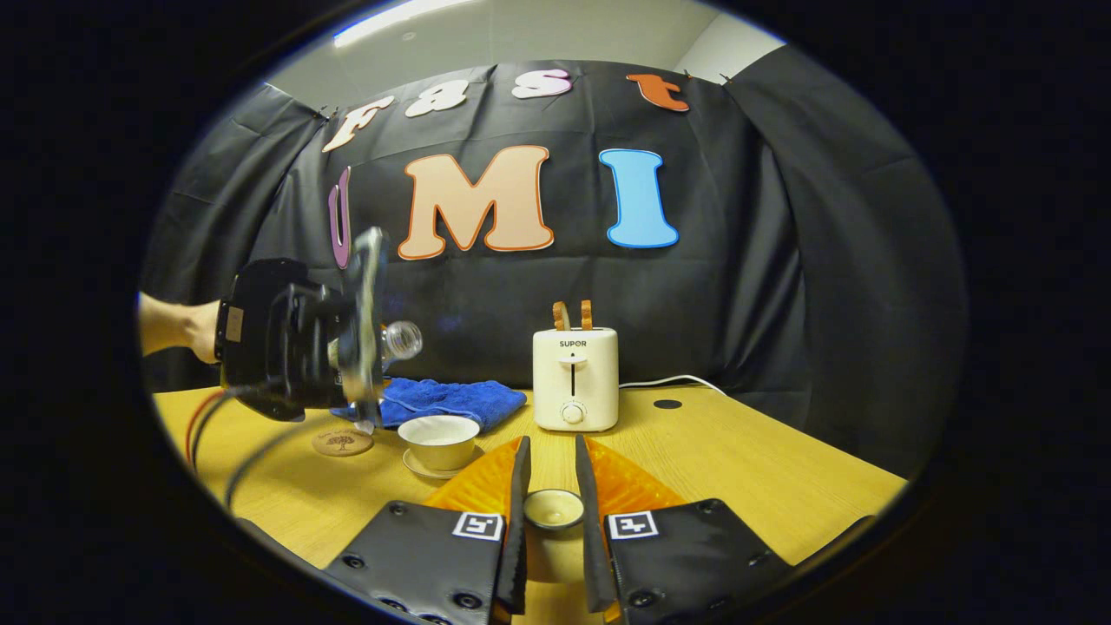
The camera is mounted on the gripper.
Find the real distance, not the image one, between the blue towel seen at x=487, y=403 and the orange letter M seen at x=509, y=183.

54.5 centimetres

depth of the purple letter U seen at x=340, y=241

58.0 centimetres

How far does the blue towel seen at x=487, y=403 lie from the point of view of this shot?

41.9 centimetres

